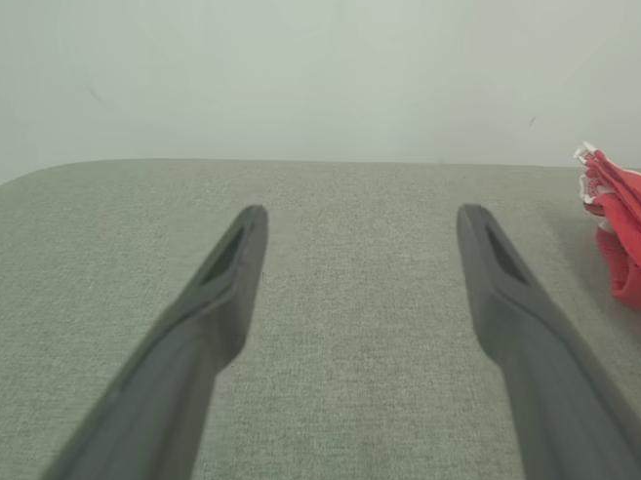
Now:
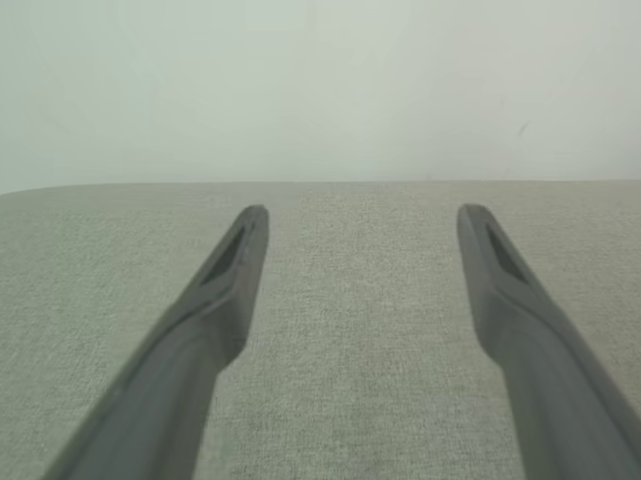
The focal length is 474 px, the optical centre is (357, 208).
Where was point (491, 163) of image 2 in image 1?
[500, 152]
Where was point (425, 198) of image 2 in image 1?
[439, 176]
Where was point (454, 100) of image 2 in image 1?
[467, 92]
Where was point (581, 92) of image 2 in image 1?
[587, 87]
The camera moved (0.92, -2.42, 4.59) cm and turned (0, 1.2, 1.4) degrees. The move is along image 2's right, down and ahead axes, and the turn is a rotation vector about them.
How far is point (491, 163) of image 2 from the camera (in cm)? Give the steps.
In image 1: (500, 152)
Lens distortion: small
Corrected for the turn = (500, 152) rotated by (0, -1.2, -1.4) degrees = (488, 149)
Parallax in y = 149 − 163 = -14 px
Pixels from centre = 149 − 208 = -59 px
Depth = (focal length × move down − pixels from centre × move ahead) / parallax = (474 × (-2.42) − (-59) × 4.59) / (-14) = (-1147.08 − (-270.81)) / (-14) = -876.27 / (-14) = 62.6 cm
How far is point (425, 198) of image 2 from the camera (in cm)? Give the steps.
In image 1: (439, 176)
Lens distortion: small
Corrected for the turn = (439, 176) rotated by (0, -1.2, -1.4) degrees = (428, 174)
Parallax in y = 174 − 198 = -24 px
Pixels from centre = 174 − 208 = -34 px
Depth = (focal length × move down − pixels from centre × move ahead) / parallax = (474 × (-2.42) − (-34) × 4.59) / (-24) = (-1147.08 − (-156.06)) / (-24) = -991.02 / (-24) = 41.3 cm
